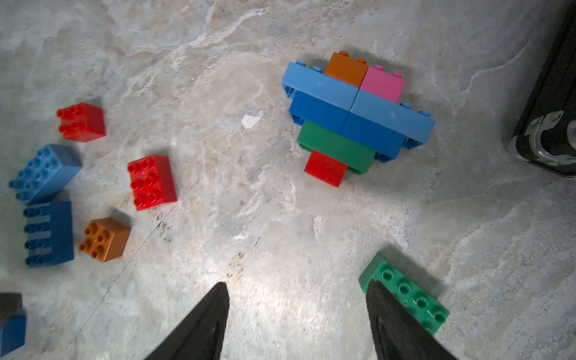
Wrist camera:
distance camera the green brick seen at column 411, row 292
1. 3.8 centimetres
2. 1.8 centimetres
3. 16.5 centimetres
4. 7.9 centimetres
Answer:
3
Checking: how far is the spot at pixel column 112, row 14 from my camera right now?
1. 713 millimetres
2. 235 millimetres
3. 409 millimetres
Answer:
2
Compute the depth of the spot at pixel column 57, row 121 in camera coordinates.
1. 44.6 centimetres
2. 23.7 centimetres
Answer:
2
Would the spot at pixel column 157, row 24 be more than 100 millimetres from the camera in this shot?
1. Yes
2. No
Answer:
1
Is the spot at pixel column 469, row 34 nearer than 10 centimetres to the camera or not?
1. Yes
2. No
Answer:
2
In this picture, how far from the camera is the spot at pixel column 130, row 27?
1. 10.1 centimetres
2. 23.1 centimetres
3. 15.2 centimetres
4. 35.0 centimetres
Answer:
2
